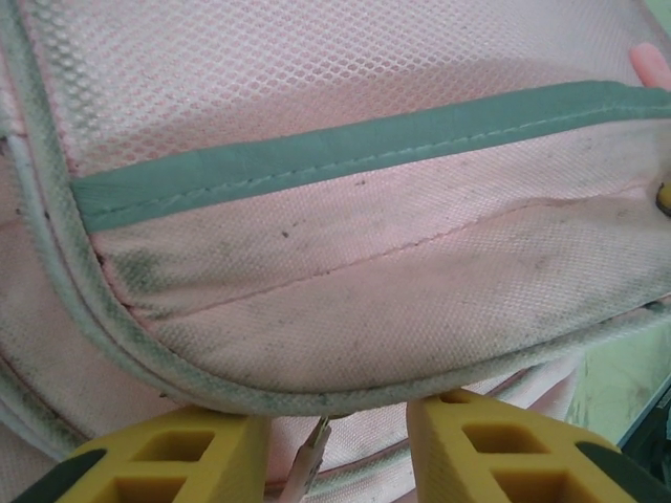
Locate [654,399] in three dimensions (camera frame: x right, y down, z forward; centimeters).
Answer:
(31.2, 14.5, 39.0)

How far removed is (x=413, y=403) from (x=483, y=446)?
1.6 cm

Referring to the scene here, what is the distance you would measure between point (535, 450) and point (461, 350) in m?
0.036

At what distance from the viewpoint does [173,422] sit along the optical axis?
73mm

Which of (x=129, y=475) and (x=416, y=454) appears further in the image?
(x=416, y=454)

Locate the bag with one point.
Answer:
(367, 304)

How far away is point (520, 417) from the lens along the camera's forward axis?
0.234ft

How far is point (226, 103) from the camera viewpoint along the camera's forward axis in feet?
0.324

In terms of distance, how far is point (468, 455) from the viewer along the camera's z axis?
6.1 centimetres

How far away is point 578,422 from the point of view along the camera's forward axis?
0.319m

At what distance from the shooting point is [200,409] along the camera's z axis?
7.7cm

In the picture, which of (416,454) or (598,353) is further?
(598,353)

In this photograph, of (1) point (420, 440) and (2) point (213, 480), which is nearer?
(2) point (213, 480)

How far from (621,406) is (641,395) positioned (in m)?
0.037

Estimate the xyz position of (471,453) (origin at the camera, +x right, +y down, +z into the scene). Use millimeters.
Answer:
(21, 31, 61)

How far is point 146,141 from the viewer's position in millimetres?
94

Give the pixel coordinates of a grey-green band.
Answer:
[315,157]

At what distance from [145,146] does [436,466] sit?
0.090 m

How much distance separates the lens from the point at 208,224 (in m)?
0.094
